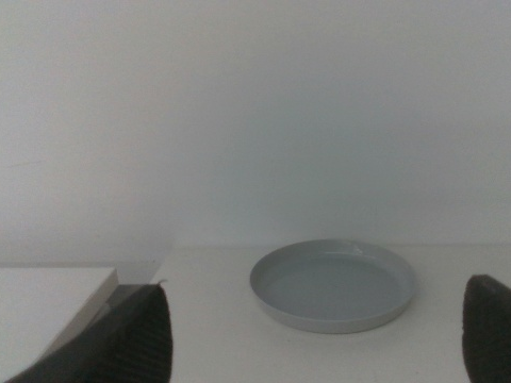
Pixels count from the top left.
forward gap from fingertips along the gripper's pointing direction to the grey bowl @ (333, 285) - 376 mm
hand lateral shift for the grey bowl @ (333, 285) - 34 mm to the right
